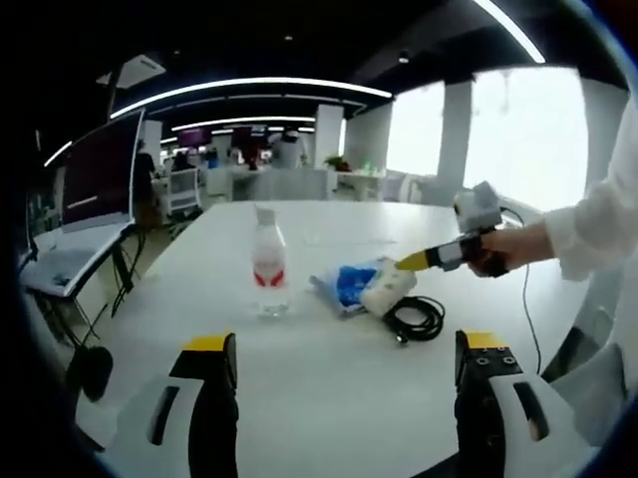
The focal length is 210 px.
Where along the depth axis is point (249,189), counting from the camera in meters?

About 1.59 meters.

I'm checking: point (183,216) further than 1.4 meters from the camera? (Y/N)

Y.

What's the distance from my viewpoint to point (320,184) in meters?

About 1.46 meters.

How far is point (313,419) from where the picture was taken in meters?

About 0.17 meters.

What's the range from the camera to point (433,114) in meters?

About 2.81 meters.

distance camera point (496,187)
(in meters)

About 2.01 meters.

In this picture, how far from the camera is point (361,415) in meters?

About 0.18 meters.

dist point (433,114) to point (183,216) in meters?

About 4.21 meters.

